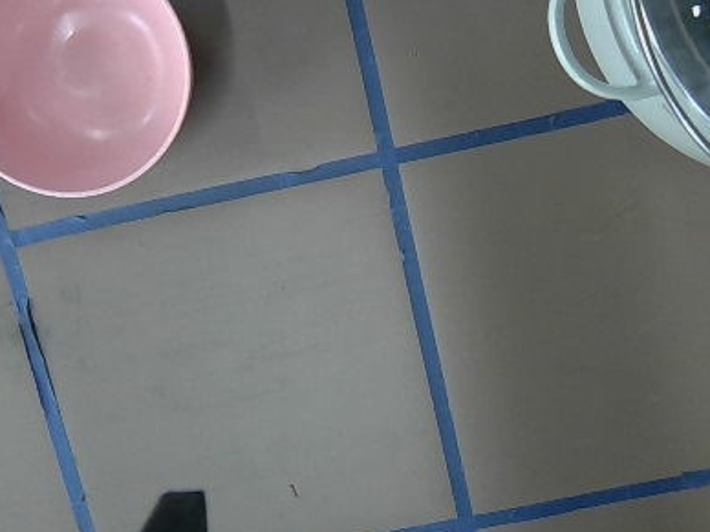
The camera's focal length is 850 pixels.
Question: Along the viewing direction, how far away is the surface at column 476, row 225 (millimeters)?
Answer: 505 millimeters

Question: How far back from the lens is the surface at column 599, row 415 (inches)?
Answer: 20.7 inches

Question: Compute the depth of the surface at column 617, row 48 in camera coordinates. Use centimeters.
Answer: 38.3 centimeters

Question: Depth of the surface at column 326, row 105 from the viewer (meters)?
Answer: 0.495 meters

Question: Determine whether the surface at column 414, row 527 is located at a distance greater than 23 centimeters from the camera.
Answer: Yes

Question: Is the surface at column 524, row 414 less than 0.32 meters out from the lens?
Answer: No

